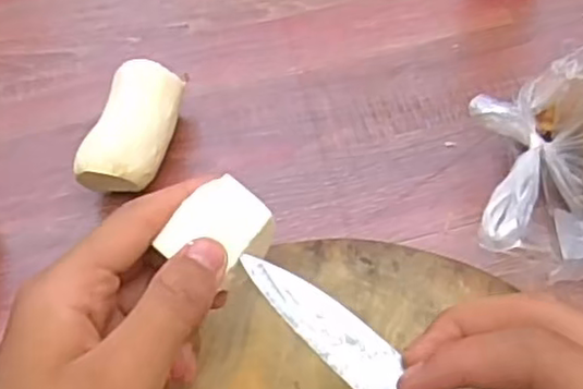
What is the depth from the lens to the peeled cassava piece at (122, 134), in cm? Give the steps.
Edge pixels: (163, 65), (100, 193)
Actual size across the view ≈ 7.2 cm
Size in pixels = √((163 - 100)² + (193 - 65)²) = 143 px
Focal length ≈ 730 px
Depth = focal length · actual size / size in pixels = 730 · 7.2 / 143 = 36.8 cm
